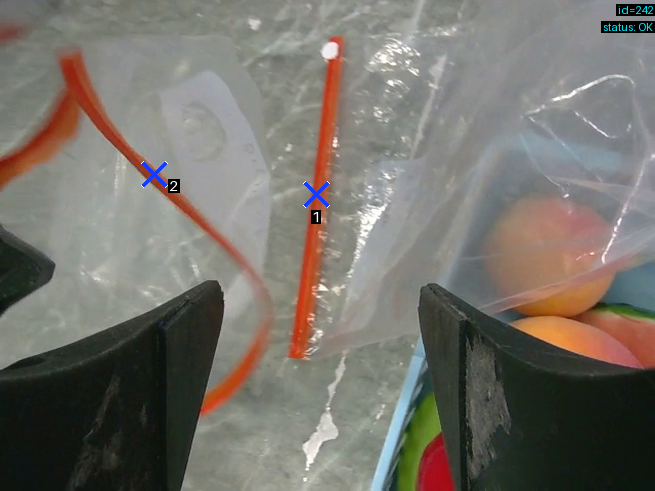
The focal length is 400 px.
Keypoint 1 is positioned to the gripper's left.
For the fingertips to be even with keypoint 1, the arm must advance 5.9 inches.
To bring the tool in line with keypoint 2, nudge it left.
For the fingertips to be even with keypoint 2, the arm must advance 7.6 inches.
